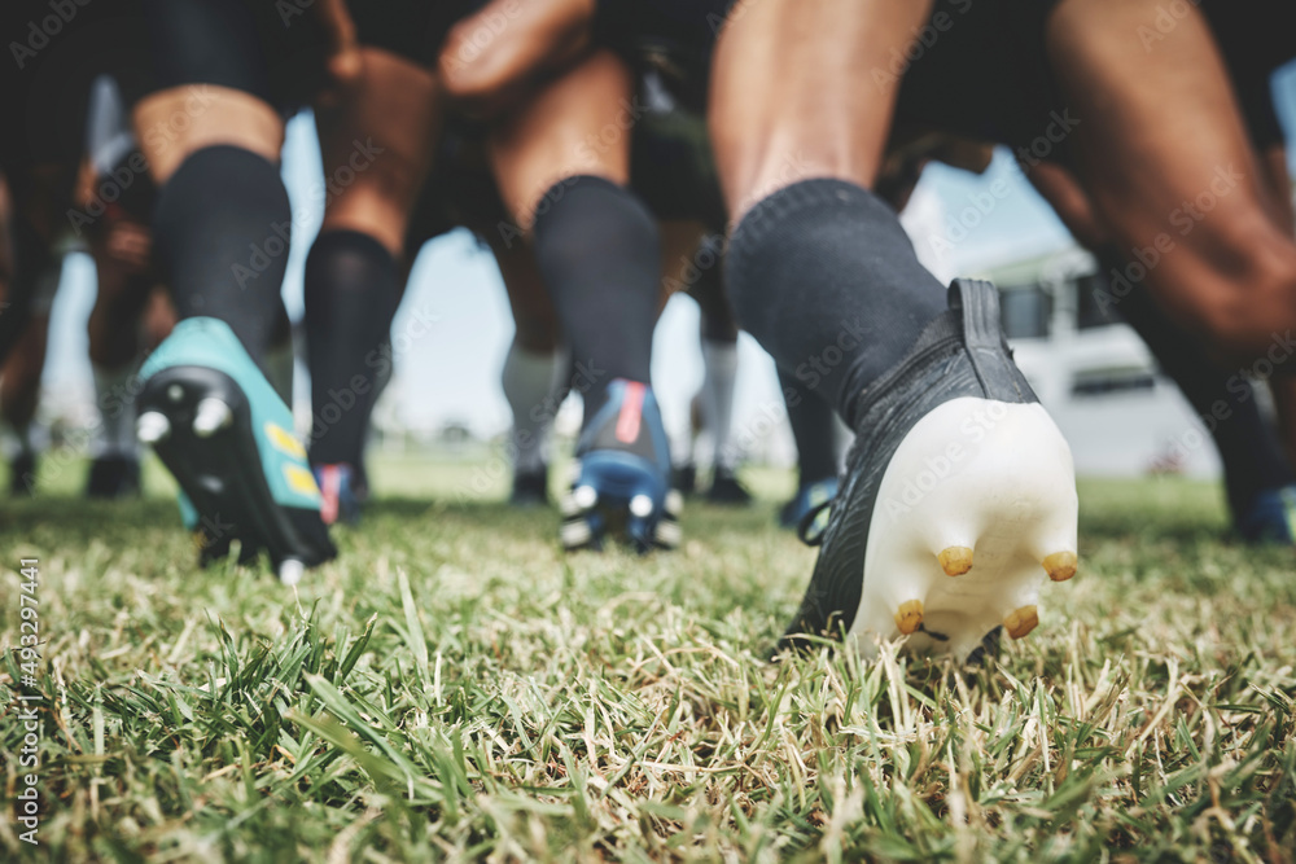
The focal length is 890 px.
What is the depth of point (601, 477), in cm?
64.4
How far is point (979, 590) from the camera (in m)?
0.378
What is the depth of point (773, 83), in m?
0.514
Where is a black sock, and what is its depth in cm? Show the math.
Position in the image: (830, 285)
Opposite edges: (773, 194), (884, 371)
Size in the image = sqrt((884 - 773)^2 + (371 - 194)^2) = 209 px
Physical size: about 10.9 cm
Distance from the camera = focal length * physical size / size in the image = 890 * 10.9 / 209 = 46.4 cm
